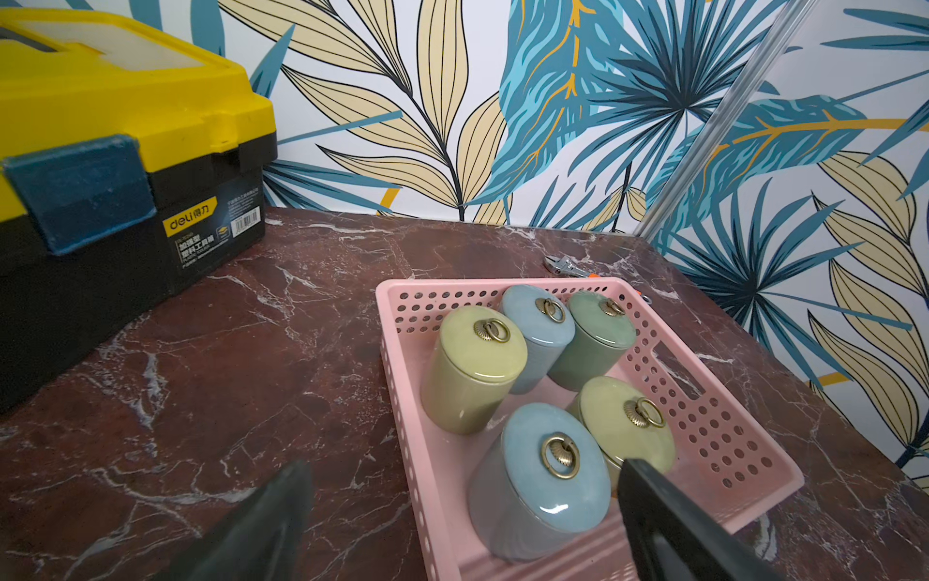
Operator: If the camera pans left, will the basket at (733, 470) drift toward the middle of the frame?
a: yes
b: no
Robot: b
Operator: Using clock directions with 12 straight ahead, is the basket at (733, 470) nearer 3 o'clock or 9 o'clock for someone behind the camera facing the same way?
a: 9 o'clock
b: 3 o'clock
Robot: b
